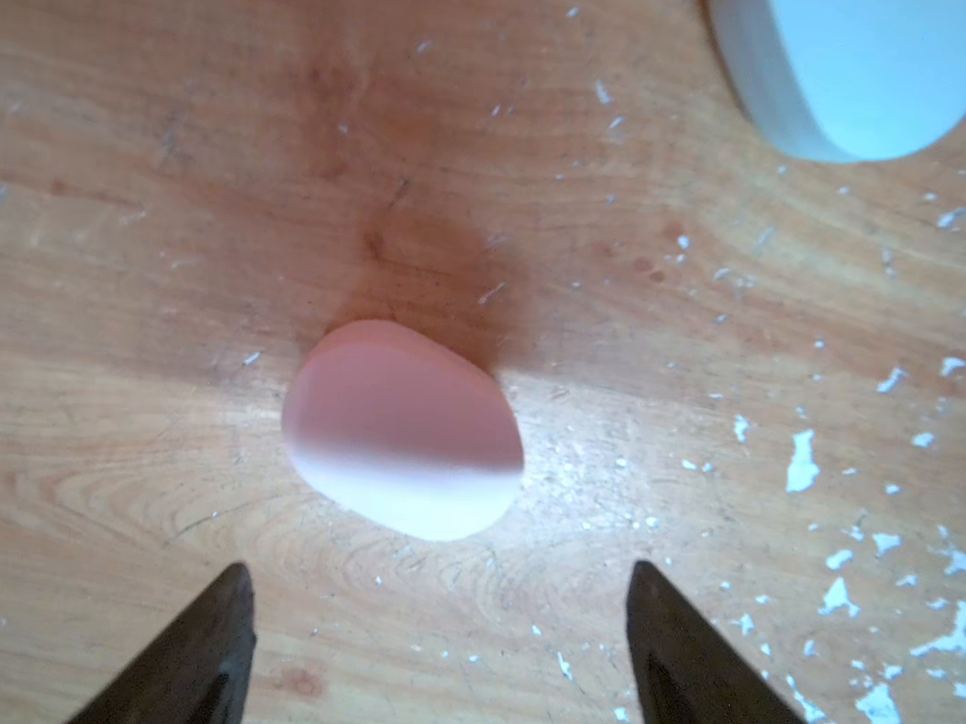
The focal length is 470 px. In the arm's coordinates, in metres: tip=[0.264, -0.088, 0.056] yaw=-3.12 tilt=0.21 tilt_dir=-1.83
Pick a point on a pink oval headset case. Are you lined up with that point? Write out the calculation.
Pink oval headset case: pixel (403, 430)
Going straight down, the gripper lands at: (433, 526)
Gap right in the image ~ -0.007 m
Gap up in the image ~ 0.022 m
Image right, in the arm's axes = (cos(yaw), sin(yaw)) = (cos(-3.12), sin(-3.12)) = (-1.000, -0.022)
Image up, in the arm's axes = (-sin(yaw), cos(yaw)) = (0.022, -1.000)
Move = gap right * image right + gap up * image up = -0.007 * (-1.000, -0.022) + 0.022 * (0.022, -1.000) = (0.007, -0.022) m
Target = tip + move = (0.264, -0.088) + (0.007, -0.022) = (0.271, -0.110) m
Distance to move = sqrt(0.007**2 + (-0.022)**2) = 0.023 m
Lined up (within 0.02 m)? 0.023 >= 0.02, so no
